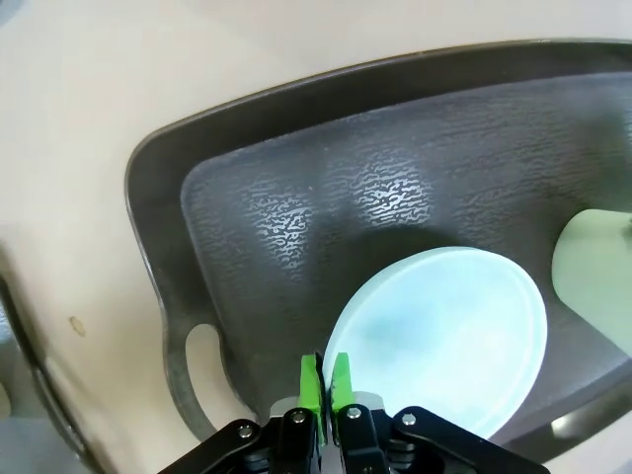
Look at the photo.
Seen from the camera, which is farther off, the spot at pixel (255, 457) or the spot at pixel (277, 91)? Between the spot at pixel (255, 457) and the spot at pixel (277, 91), the more distant from the lens is the spot at pixel (277, 91).
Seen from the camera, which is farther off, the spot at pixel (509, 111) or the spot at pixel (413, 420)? Between the spot at pixel (509, 111) and the spot at pixel (413, 420), the more distant from the lens is the spot at pixel (509, 111).
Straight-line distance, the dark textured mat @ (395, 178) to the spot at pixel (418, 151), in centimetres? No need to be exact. The segment joining the dark textured mat @ (395, 178) and the spot at pixel (418, 151) has a length of 2 cm.
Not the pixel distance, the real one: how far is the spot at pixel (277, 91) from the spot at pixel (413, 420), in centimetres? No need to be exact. Between the spot at pixel (277, 91) and the spot at pixel (413, 420), the distance is 15 cm.
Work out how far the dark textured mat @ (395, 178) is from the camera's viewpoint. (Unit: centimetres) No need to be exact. The camera sees the dark textured mat @ (395, 178) at a depth of 18 cm.
